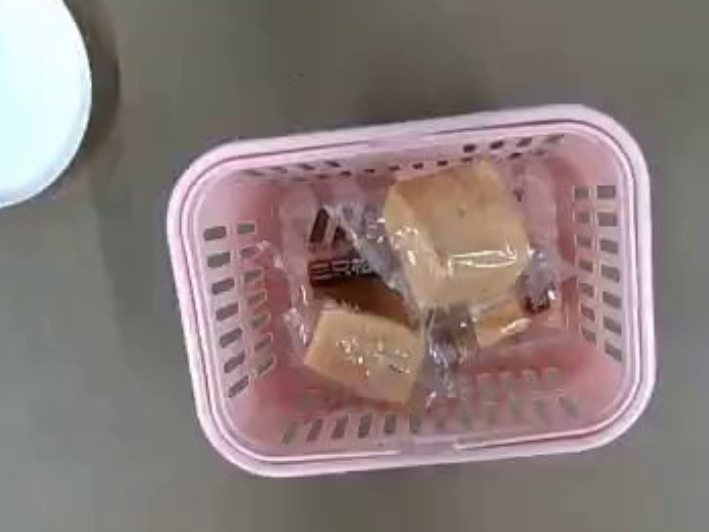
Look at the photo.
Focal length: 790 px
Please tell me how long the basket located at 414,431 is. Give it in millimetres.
277

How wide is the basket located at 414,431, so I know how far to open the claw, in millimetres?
195

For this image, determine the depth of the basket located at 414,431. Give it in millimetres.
511

